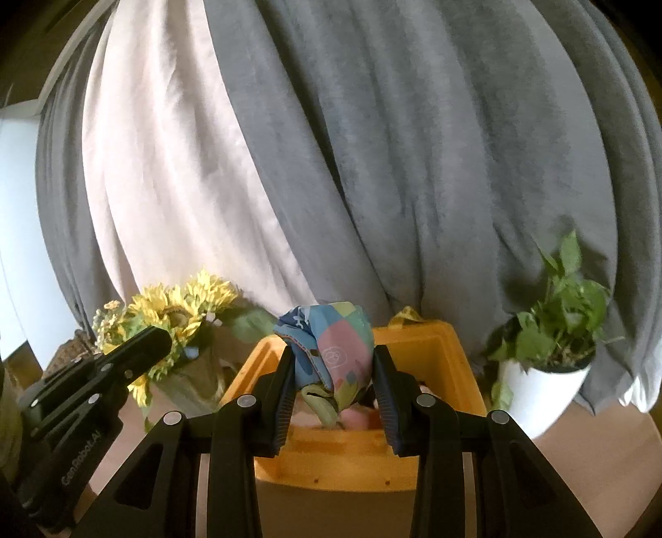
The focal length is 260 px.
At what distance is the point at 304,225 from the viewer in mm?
346

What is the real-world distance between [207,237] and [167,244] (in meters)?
0.10

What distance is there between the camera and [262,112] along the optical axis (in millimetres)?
288

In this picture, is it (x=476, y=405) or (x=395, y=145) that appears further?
(x=395, y=145)

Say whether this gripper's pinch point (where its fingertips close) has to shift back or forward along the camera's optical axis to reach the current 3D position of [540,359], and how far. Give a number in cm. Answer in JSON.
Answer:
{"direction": "forward", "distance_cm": 6.5}

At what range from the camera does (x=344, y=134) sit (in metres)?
0.28

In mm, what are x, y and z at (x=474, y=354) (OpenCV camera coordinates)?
(240, 121, 378)

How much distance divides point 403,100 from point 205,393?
52.5 cm

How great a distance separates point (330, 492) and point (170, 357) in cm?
26.8

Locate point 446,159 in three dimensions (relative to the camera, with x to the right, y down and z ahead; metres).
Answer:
(0.122, -0.136, 0.236)

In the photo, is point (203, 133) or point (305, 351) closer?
point (305, 351)

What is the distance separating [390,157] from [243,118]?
0.25 metres

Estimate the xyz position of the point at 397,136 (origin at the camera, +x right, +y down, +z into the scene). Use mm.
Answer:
(85, -200, 297)

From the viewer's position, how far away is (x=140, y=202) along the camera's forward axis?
0.36 m

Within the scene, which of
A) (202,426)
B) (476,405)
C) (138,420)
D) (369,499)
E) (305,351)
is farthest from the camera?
(138,420)

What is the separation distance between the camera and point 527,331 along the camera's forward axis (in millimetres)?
193

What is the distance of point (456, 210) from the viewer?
0.850 ft

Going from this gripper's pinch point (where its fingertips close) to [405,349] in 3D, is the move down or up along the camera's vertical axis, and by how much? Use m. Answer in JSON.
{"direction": "down", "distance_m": 0.059}

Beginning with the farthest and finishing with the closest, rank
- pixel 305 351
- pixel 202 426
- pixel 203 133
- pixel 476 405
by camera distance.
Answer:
pixel 203 133 → pixel 476 405 → pixel 305 351 → pixel 202 426

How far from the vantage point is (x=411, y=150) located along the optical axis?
308 millimetres

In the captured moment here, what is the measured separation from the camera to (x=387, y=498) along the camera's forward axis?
9.07 inches

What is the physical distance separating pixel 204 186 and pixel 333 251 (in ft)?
0.73

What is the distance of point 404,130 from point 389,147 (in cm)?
3.7

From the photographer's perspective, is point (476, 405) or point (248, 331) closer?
point (476, 405)

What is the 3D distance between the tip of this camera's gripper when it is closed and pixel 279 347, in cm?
28.1

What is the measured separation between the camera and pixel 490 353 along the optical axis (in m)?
0.38

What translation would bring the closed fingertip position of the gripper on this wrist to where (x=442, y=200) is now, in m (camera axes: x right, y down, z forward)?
(0.121, -0.131, 0.133)
